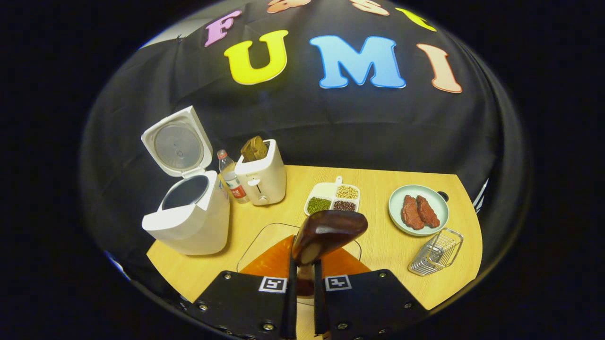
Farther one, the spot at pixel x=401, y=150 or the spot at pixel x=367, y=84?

The spot at pixel x=401, y=150 is the more distant one.

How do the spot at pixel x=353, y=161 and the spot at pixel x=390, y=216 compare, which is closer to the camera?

That would be the spot at pixel x=390, y=216.

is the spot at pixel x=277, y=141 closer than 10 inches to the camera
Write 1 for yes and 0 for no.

0

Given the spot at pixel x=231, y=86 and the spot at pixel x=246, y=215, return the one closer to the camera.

The spot at pixel x=246, y=215 is the nearer one.

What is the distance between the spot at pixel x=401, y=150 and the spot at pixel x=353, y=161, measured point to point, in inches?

About 9.1 inches.

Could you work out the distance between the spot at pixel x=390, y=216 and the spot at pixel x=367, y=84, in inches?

I'd say 21.1 inches.

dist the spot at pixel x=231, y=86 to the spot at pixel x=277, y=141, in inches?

Best guess: 15.2 inches.

